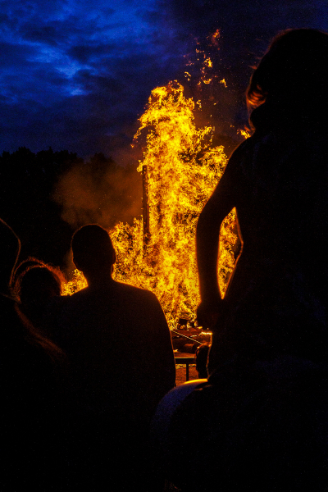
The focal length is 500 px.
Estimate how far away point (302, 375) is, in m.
1.181
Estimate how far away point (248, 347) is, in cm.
127.7
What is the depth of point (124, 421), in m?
2.113
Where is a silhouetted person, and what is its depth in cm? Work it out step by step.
Pixel: (113, 360)
Edge pixels: (101, 227), (123, 488)
Apparent size = sqrt((123 - 101)^2 + (488 - 227)^2) = 262 px
True size: about 115.0 cm
Distance = focal length * true size / apparent size = 500 * 115.0 / 262 = 219.5 cm
